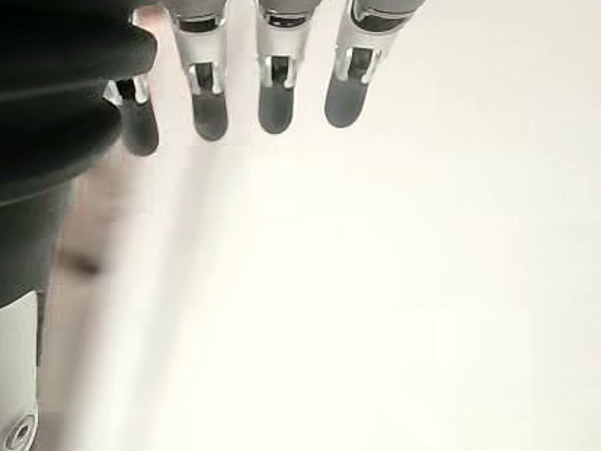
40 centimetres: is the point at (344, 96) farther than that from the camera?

no

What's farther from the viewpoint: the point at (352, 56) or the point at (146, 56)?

point at (352, 56)

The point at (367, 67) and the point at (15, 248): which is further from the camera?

point at (367, 67)

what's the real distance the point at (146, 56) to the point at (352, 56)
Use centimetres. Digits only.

10

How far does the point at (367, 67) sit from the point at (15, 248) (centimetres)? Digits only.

13

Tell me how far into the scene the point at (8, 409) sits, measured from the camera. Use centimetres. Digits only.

7

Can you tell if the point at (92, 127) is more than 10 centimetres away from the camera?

no

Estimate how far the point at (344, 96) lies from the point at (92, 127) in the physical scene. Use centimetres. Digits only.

13

